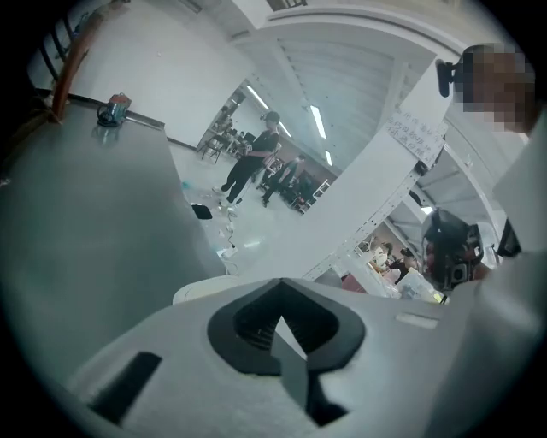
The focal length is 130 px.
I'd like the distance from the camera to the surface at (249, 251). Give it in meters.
1.76 meters
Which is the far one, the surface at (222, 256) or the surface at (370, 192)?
the surface at (222, 256)
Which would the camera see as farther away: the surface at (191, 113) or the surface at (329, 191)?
the surface at (191, 113)
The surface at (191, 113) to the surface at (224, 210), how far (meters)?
2.51 meters
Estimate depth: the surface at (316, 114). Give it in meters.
2.19 meters
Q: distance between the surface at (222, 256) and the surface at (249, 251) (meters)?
0.46 meters
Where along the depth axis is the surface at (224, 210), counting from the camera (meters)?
2.04 meters
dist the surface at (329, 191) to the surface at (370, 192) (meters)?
0.17 meters
